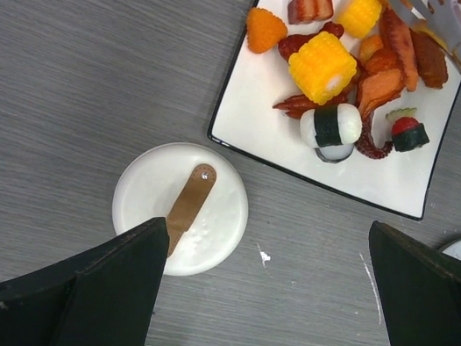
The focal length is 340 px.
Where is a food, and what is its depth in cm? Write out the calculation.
Pixel: (308, 8)
Edge pixels: (288, 9), (332, 6)
Size in the image = √((332 - 288)² + (9 - 6)²) = 44 px
Actual size ≈ 3.6 cm
Depth = focal length × actual size / size in the image = 340 × 3.6 / 44 = 27.8 cm
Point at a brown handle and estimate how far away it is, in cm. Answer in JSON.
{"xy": [201, 181], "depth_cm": 26.6}
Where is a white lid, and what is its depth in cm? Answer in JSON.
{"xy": [148, 188], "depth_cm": 26.1}
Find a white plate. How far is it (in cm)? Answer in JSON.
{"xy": [392, 183], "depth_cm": 32.2}
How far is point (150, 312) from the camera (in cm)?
12.7
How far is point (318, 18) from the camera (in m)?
0.286
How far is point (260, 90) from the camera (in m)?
0.287
